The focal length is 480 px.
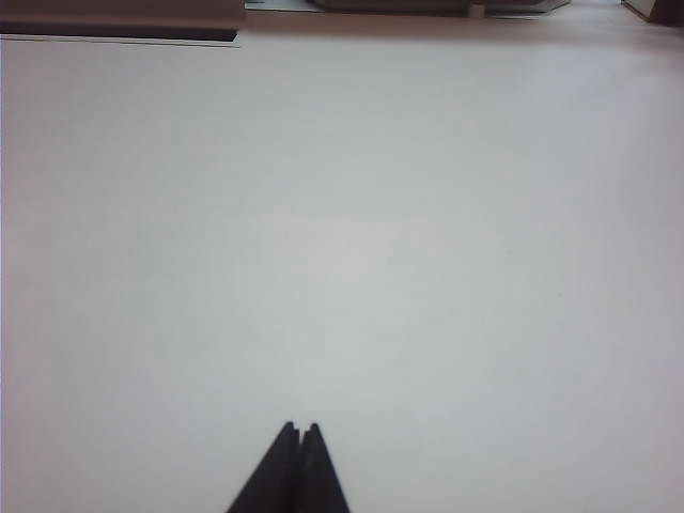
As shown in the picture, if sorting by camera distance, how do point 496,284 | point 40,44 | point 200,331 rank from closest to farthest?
point 200,331
point 496,284
point 40,44

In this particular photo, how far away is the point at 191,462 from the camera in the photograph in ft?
0.666

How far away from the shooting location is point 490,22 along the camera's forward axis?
67.0 cm

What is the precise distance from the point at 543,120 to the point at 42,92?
0.475 metres

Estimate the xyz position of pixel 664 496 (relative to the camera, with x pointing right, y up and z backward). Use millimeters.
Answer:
(129, -98, -197)

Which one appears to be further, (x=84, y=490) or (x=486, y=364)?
(x=486, y=364)

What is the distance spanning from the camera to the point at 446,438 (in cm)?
21.4

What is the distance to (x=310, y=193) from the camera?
0.352 meters

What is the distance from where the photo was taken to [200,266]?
29.1 cm

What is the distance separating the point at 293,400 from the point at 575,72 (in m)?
0.498

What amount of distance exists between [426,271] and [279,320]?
9.4 cm

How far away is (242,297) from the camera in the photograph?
27.3 centimetres

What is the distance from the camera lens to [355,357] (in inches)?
9.63

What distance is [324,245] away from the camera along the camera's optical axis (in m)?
0.309

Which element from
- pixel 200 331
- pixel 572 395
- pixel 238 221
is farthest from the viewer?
pixel 238 221

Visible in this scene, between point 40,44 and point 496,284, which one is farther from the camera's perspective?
point 40,44

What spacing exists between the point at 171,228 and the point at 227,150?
104 mm

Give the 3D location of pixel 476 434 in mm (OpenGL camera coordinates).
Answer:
(56, -79, -215)

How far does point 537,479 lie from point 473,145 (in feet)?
0.920

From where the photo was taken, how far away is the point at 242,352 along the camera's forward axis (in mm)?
245

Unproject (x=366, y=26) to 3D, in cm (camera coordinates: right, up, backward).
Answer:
(2.4, 30.4, -64.8)

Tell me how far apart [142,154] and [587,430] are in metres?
0.354

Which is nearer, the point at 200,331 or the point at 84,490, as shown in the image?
the point at 84,490
